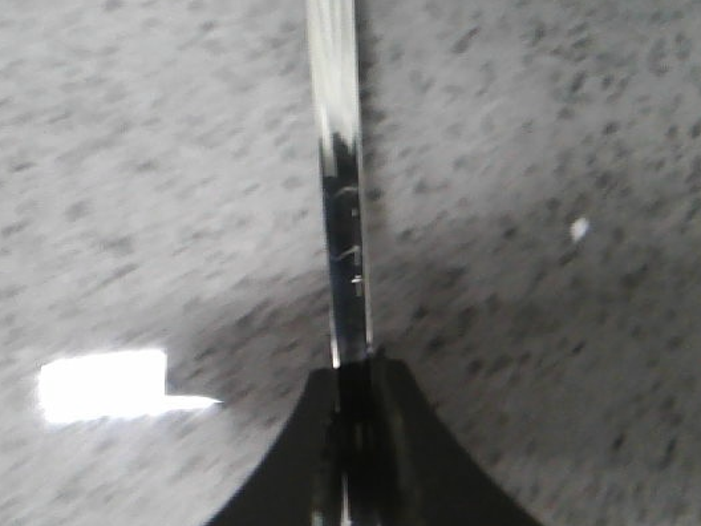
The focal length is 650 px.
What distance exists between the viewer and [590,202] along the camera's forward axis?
0.124 meters

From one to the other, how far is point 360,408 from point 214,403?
0.047 metres

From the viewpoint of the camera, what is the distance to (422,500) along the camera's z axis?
0.075 metres

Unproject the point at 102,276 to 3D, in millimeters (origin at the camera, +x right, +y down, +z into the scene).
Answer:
(-50, 3, 132)

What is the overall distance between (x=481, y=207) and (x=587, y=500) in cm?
6.1

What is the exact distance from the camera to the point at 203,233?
130mm

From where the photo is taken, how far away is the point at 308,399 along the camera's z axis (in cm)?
10.1

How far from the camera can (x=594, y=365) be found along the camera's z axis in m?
0.128

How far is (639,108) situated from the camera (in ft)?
0.396

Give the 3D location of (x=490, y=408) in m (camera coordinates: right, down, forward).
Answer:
(0.028, 0.029, 0.131)

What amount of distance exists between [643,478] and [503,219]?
0.057 m

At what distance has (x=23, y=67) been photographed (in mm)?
128

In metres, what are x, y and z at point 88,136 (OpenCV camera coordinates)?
(-0.052, -0.025, 0.129)

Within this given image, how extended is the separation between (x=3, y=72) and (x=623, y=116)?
11.9 centimetres

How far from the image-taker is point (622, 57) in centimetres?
12.0

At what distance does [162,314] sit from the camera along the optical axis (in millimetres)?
133

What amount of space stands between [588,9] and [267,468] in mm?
97

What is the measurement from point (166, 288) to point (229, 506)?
0.216 ft
